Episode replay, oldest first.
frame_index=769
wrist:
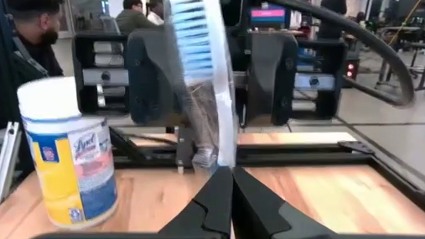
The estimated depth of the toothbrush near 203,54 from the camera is 11.3 cm.
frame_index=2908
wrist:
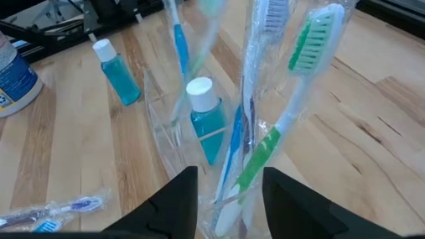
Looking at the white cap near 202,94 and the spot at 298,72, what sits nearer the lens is the spot at 298,72.
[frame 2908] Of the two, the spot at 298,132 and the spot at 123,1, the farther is the spot at 123,1.
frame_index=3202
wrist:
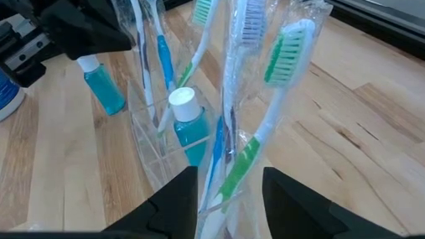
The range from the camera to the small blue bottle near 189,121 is 23.3 cm.
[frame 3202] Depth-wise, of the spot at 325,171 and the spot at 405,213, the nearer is the spot at 405,213.
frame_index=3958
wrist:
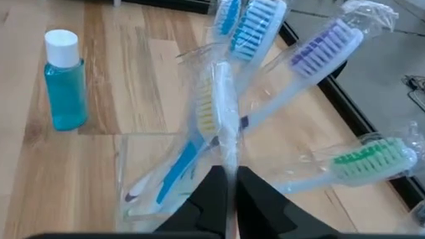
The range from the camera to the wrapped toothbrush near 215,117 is 11.6 cm.
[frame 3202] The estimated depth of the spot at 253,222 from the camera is 23.3 cm.
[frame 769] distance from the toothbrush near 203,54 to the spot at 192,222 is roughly 7.3 cm
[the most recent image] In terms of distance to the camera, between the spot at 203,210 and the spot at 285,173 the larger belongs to the spot at 285,173.
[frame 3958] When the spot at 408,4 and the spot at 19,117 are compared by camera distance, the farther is the spot at 408,4.
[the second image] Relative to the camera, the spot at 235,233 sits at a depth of 21.9 cm.
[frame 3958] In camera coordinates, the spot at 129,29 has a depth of 40.2 cm.
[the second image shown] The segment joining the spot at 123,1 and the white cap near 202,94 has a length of 48.3 cm.
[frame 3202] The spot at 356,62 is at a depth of 35.7 cm.
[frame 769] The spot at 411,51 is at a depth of 483.0 cm.
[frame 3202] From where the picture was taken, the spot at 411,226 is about 21.0 cm away.
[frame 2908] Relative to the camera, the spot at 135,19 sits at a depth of 58.5 cm.
